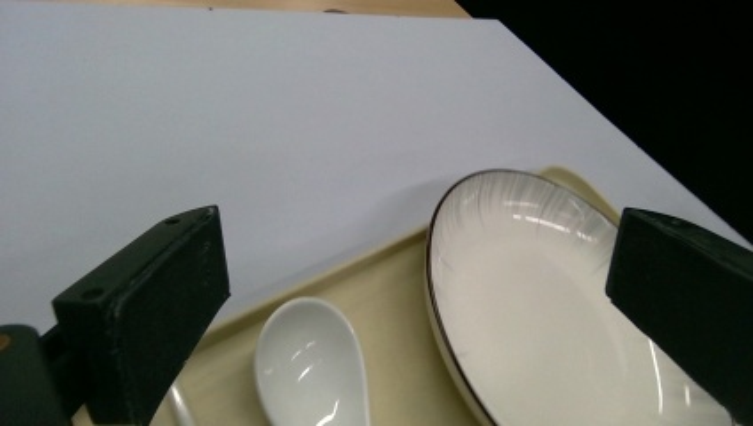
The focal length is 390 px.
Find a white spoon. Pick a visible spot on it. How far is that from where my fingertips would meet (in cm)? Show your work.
Where the fingertips would meet: at (411, 219), depth ~ 11.2 cm
White spoon: at (309, 373), depth ~ 14.3 cm
Ahead = object depth - fingertip depth = 14.3 - 11.2 = 3.1 cm
Right of the fingertips ~ -3.5 cm
Down from the fingertips ~ 5.8 cm
Straight-line distance = sqrt(ahead**2 + right**2 + down**2) = sqrt(3.1**2 + (-3.5)**2 + 5.8**2) = 7.4 cm
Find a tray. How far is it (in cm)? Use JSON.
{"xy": [391, 274], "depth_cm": 20.1}
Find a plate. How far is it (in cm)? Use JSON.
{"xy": [551, 293], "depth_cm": 24.3}
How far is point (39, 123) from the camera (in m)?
0.177
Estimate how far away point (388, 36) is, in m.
0.364
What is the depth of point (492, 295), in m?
0.221
